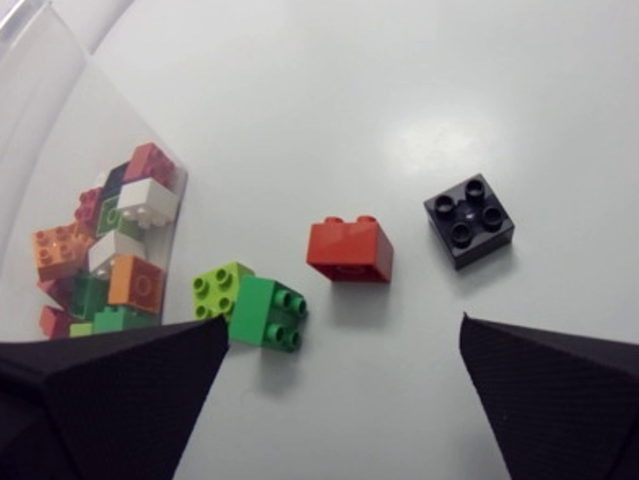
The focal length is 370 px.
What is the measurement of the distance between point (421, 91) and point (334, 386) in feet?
0.58

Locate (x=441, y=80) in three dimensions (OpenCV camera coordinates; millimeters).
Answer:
(76, -101, 209)

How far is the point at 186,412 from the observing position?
0.08 meters

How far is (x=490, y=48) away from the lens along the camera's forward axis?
204 millimetres

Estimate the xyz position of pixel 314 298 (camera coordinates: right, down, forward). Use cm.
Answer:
(-0.3, 3.0, 19.0)

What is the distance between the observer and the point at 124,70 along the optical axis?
41.7 cm

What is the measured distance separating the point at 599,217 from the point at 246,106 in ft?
0.82

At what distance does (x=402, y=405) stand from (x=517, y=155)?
5.53 inches

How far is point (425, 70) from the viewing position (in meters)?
0.22

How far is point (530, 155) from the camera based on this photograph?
17.0 centimetres

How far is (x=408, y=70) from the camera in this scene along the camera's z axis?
0.22 meters

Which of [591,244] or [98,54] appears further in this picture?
[98,54]

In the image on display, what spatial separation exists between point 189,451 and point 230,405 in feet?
0.15

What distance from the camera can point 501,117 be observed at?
0.18m

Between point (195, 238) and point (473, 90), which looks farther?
point (195, 238)

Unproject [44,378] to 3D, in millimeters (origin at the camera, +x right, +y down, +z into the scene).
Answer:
(-39, 19, 38)

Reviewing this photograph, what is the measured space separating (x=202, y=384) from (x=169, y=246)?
17.5cm

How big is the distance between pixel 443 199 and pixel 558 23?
18.0 cm

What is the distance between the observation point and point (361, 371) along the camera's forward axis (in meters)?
0.17

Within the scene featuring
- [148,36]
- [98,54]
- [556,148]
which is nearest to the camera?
[556,148]

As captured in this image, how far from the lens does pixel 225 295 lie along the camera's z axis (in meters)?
0.19

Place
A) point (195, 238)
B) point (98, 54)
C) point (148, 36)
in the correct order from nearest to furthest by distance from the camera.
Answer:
point (195, 238) < point (148, 36) < point (98, 54)

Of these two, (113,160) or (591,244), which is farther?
(113,160)
